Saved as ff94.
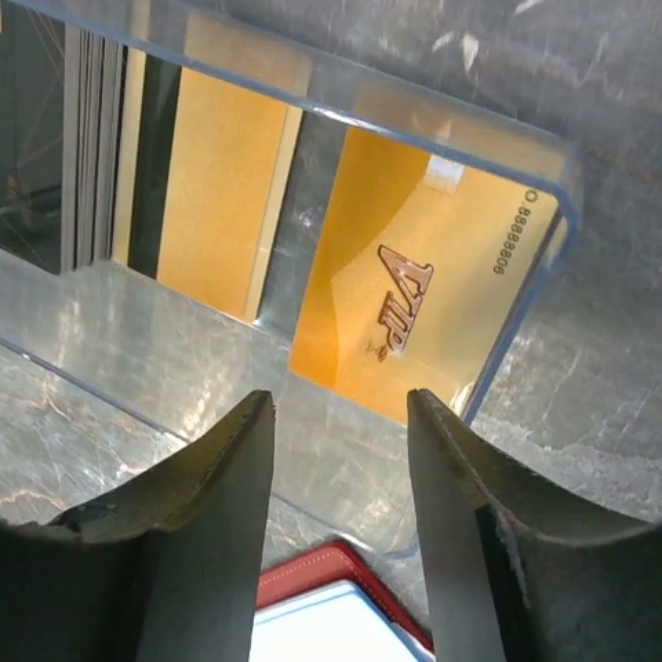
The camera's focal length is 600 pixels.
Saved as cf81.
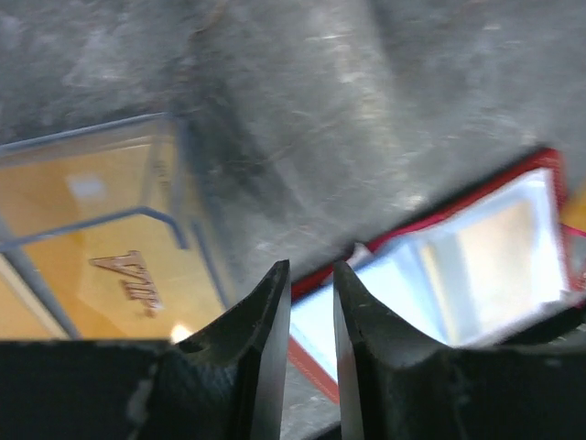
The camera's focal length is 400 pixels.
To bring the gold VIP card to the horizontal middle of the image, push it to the right.
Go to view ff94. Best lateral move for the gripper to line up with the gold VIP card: right.
